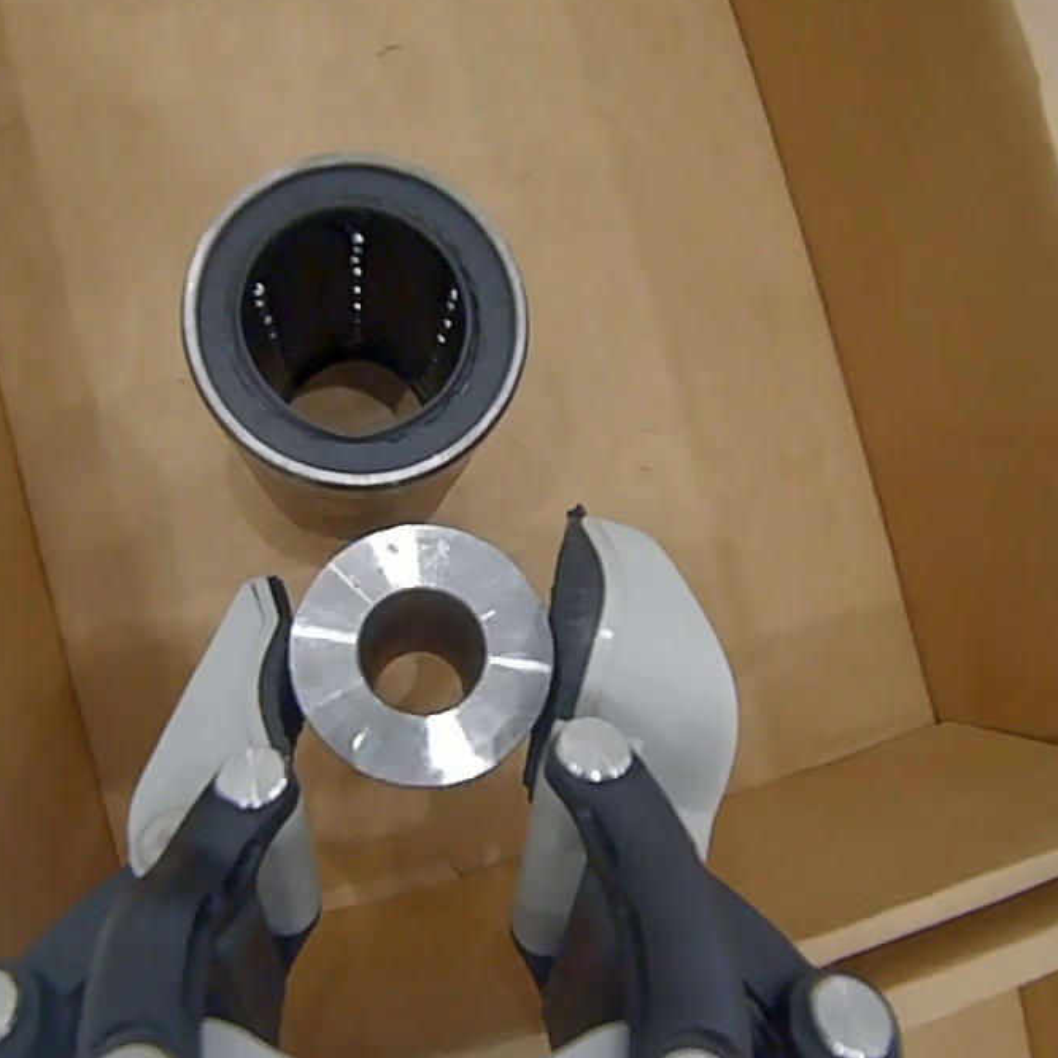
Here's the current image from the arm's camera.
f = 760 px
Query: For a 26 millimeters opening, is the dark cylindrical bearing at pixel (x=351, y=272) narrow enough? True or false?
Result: False
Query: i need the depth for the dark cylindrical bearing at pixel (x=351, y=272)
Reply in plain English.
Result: Its depth is about 128 millimeters.
